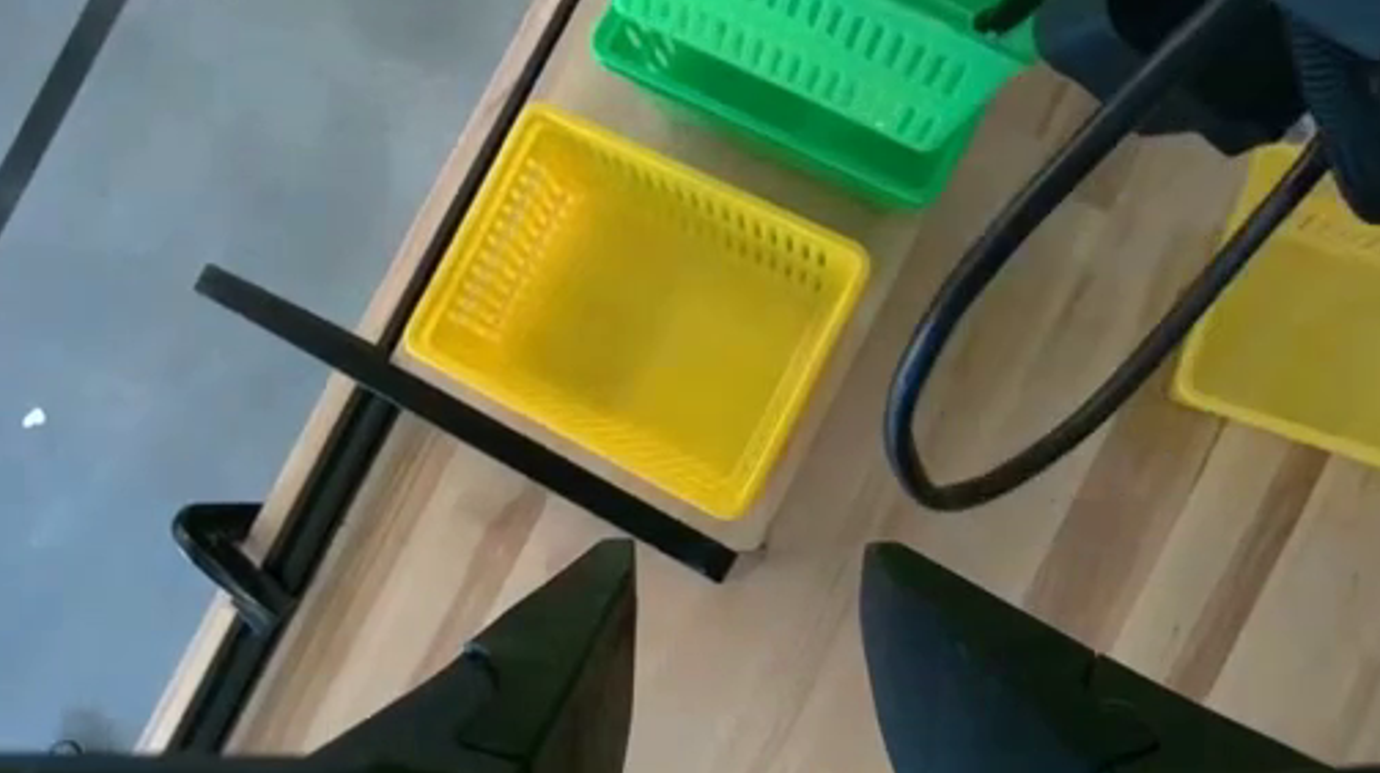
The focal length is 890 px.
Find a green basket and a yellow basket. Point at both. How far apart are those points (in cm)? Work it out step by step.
Green basket: at (742, 105), depth ≈ 42.1 cm
Yellow basket: at (637, 302), depth ≈ 42.5 cm
Difference in the image plane ≈ 10.6 cm
Depth difference = 42.5 - 42.1 = 0.4 cm
Distance = √(difference in the image plane² + depth difference²) = √(10.6² + 0.4²) = 10.6 cm
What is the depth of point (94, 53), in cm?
158.8
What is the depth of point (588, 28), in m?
0.470
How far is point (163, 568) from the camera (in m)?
1.449
